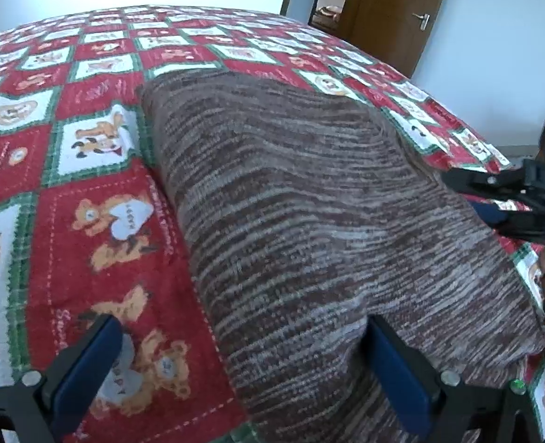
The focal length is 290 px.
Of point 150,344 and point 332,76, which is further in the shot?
point 332,76

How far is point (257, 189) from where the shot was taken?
102mm

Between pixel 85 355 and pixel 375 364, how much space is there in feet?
0.32

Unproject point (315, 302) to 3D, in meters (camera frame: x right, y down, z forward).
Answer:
(0.013, 0.024, 0.084)

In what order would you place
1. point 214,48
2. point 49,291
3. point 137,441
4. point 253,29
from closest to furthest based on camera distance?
point 137,441 → point 49,291 → point 214,48 → point 253,29

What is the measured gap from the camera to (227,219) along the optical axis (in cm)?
9.6

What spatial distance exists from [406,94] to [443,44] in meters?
1.86

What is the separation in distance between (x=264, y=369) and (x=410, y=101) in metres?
0.55

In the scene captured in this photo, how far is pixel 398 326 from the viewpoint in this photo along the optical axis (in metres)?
0.11

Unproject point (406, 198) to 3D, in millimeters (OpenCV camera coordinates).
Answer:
(80, -14, 157)

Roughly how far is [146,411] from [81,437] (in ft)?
0.09

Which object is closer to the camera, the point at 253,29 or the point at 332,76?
the point at 332,76

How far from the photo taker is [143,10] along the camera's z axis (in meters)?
0.64

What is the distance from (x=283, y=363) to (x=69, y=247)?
0.12 meters

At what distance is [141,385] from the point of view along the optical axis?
0.281 ft

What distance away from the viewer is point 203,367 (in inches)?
3.89

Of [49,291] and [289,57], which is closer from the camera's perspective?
[49,291]

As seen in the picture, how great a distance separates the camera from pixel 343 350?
81 mm

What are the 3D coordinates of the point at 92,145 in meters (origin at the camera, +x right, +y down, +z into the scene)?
(-0.128, -0.057, 0.171)

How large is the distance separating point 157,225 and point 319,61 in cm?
44.9

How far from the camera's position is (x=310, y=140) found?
0.15 meters

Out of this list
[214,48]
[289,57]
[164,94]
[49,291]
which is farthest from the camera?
[289,57]

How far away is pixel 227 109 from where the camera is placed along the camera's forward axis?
138mm
